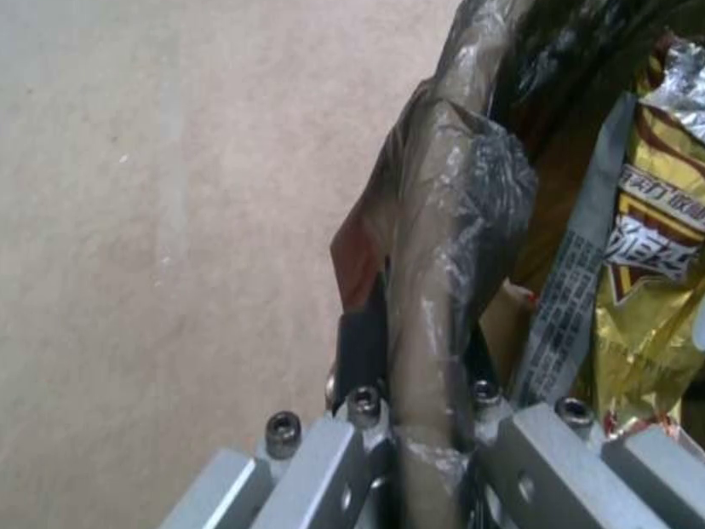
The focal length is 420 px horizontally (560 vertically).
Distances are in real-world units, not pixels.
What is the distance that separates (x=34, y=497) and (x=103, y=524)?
0.302ft

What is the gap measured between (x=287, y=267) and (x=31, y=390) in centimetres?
33.6

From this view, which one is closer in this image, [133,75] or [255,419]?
[255,419]

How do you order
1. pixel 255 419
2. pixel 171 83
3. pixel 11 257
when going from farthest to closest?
pixel 171 83, pixel 11 257, pixel 255 419

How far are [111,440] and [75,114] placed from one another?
20.74 inches

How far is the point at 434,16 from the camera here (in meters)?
0.87

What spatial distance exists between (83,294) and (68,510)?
22.9 cm

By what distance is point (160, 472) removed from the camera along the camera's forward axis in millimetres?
453

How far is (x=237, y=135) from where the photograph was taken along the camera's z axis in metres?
0.73

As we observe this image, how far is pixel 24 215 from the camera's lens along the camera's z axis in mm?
663

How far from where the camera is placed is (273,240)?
601 mm

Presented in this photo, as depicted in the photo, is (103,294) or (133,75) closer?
(103,294)

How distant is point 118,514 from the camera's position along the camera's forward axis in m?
0.44

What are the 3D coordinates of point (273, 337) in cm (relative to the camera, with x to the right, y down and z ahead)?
(-9.9, 6.9, 52.3)

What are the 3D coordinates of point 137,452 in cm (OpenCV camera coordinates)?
(-24.3, 16.0, 46.7)

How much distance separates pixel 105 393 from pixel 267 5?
27.75 inches

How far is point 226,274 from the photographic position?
57.8cm

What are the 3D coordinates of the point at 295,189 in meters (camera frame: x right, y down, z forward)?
(-0.087, -0.086, 0.649)

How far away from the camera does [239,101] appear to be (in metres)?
0.77

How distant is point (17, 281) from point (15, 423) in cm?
17.7

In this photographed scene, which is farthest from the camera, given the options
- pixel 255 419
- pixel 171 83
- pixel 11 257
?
pixel 171 83

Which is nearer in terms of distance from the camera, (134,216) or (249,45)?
(134,216)

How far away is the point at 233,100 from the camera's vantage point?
0.78m
